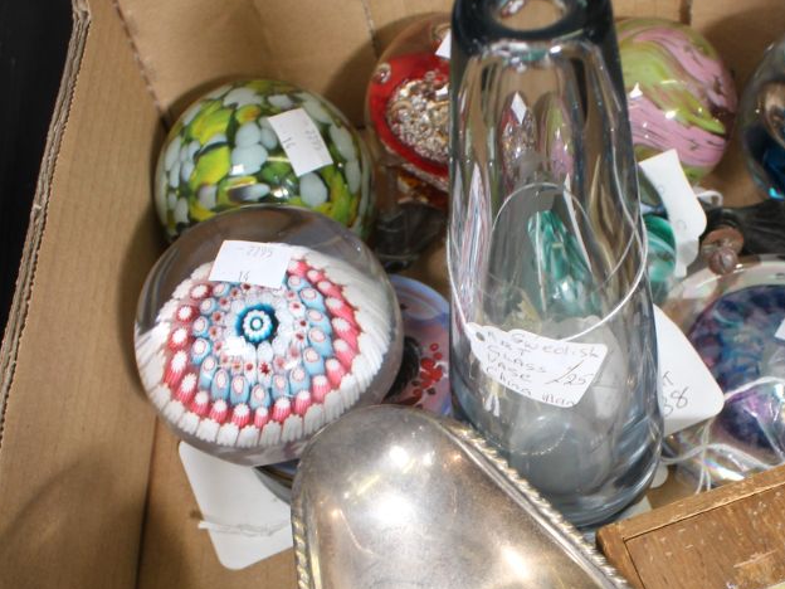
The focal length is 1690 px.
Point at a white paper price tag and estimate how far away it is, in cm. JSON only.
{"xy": [537, 363], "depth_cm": 50.4}
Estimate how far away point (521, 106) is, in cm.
46.1
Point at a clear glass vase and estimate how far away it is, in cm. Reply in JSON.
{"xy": [550, 237], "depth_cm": 50.0}
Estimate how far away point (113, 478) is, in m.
0.591
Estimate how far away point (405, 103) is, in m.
0.616
